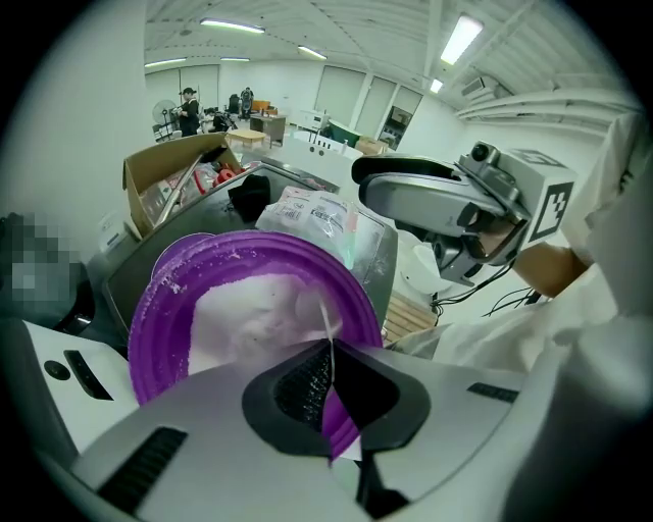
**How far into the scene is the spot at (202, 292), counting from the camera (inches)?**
Looks like 4.7 in.

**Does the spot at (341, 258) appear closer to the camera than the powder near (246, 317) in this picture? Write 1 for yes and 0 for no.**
0

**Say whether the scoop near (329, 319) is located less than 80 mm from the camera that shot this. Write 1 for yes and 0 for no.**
0

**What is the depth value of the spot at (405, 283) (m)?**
Roughly 1.829 m from the viewpoint.

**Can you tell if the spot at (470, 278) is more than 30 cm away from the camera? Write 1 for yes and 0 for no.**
0

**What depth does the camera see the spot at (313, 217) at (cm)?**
Depth: 26.4 cm.

